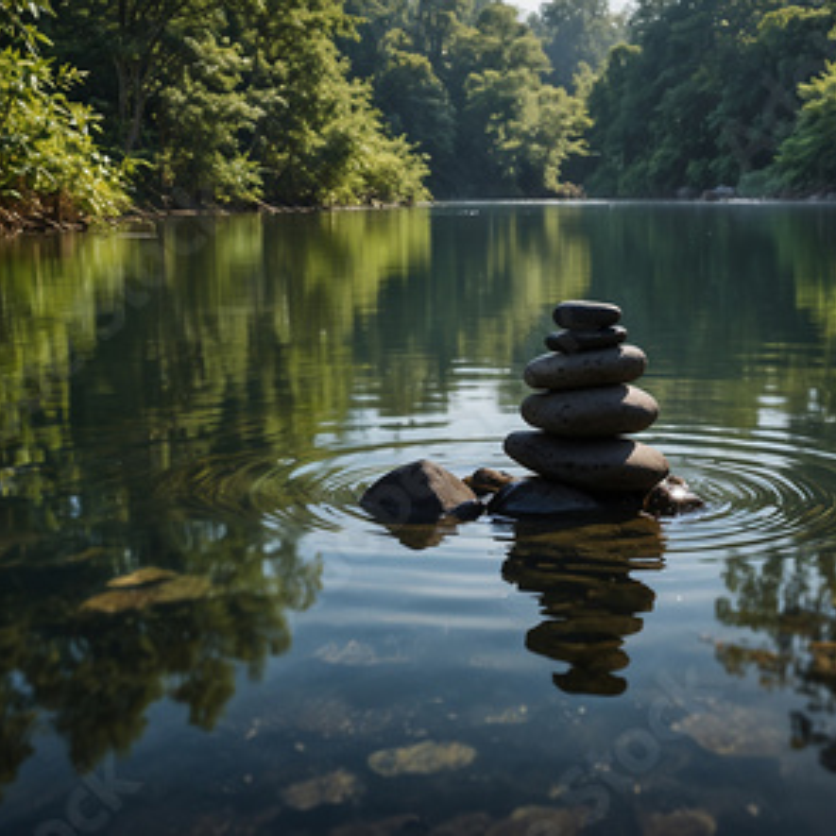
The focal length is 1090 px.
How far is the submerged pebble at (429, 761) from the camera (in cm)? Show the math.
Opposite edges: (370, 768), (475, 749)
True size ≈ 25.6 cm
Size in pixels = sqrt((475 - 370)^2 + (768 - 749)^2) = 107 px
Distance = focal length * true size / size in pixels = 1090 * 25.6 / 107 = 260.8 cm
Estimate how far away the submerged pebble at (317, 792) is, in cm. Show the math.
Opposite edges: (285, 803), (359, 780)
True size ≈ 17.6 cm
Size in pixels = sqrt((359 - 285)^2 + (803 - 780)^2) = 77 px
Distance = focal length * true size / size in pixels = 1090 * 17.6 / 77 = 249.1 cm
